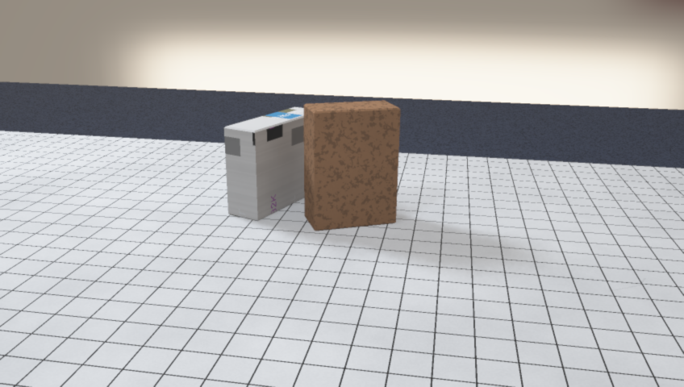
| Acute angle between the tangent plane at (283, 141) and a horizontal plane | 90° |
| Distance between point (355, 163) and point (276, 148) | 4.9 centimetres |
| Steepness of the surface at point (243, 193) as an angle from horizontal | 90° |
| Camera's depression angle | 19° |
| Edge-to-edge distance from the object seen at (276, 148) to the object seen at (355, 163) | 1.8 centimetres |
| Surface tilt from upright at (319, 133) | 0° |
